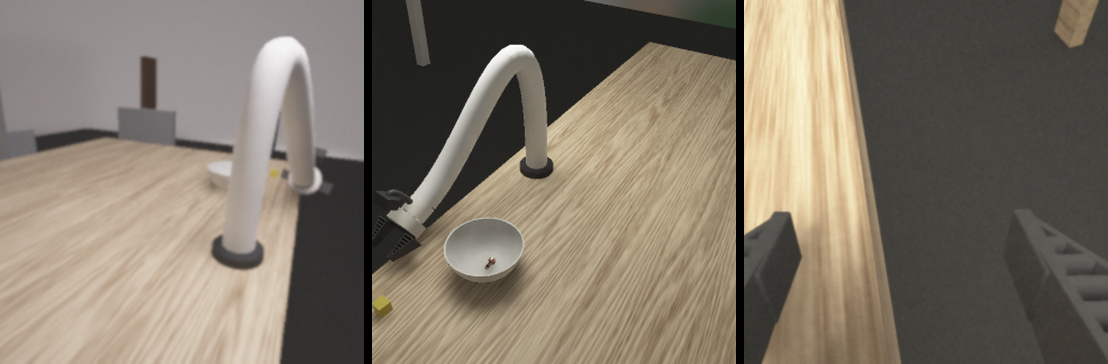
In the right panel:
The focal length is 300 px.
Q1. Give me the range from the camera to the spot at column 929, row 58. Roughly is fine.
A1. About 1.38 m

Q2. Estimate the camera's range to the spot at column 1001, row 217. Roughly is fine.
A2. About 0.92 m

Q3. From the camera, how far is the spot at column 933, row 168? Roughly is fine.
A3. About 1.04 m

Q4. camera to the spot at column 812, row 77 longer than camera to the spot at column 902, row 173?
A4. No

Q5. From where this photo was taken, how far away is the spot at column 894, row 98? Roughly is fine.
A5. About 1.25 m

